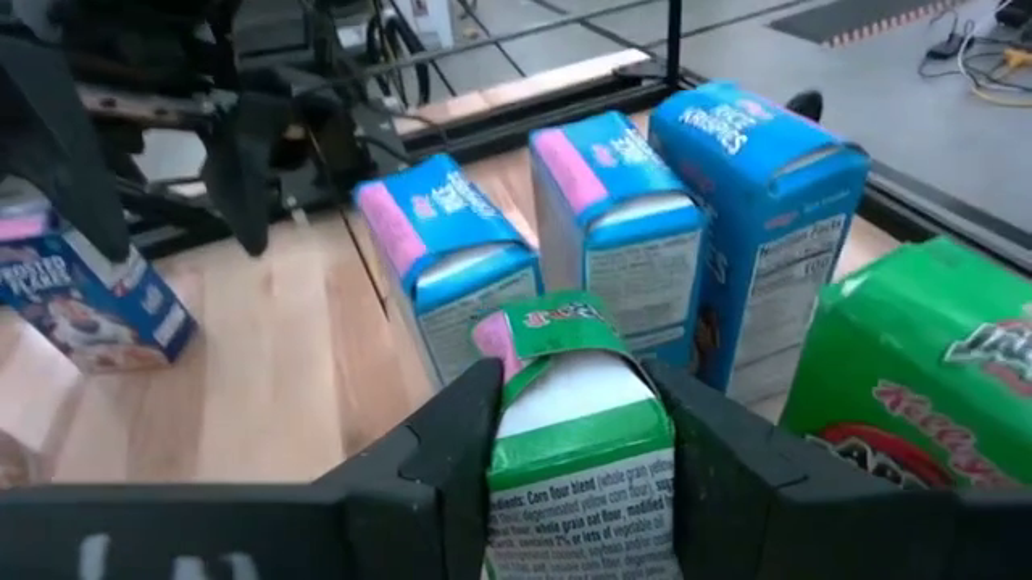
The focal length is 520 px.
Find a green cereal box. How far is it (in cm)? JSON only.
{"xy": [576, 443], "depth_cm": 7.8}
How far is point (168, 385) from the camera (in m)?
0.368
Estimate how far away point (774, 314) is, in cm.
17.6
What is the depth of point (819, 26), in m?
2.952
